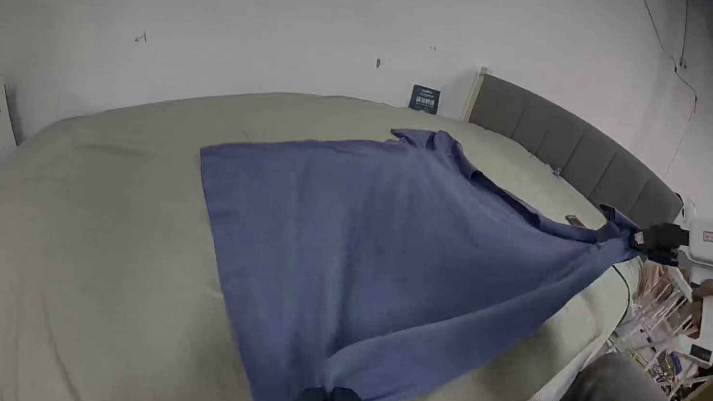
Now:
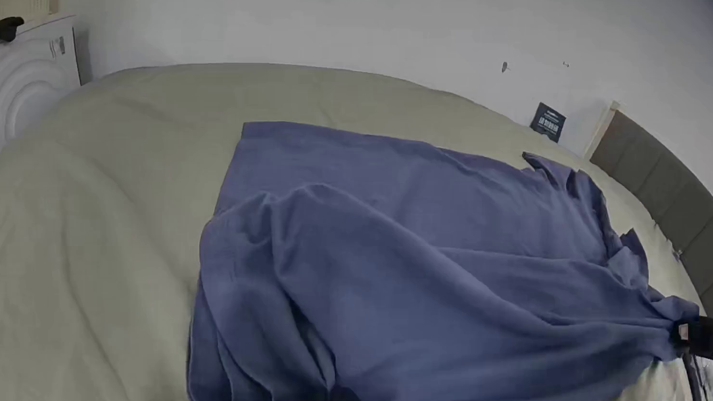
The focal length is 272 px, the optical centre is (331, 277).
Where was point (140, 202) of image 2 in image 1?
[154, 197]
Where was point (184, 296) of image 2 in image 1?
[206, 226]
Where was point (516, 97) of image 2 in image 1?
[392, 85]
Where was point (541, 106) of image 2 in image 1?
[416, 87]
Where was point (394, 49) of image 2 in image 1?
[284, 67]
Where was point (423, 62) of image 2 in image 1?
[309, 74]
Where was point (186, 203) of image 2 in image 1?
[185, 193]
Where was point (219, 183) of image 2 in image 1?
[199, 181]
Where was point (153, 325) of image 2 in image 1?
[194, 240]
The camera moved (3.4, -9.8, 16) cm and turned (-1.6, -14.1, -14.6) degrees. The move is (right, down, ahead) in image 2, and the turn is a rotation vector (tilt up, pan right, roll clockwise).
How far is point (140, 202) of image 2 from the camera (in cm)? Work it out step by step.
In image 1: (154, 197)
Lens distortion: too large to triangulate
Depth ~ 17.5 cm
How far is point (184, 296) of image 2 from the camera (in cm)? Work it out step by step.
In image 1: (206, 226)
Lens distortion: too large to triangulate
Depth ~ 13.7 cm
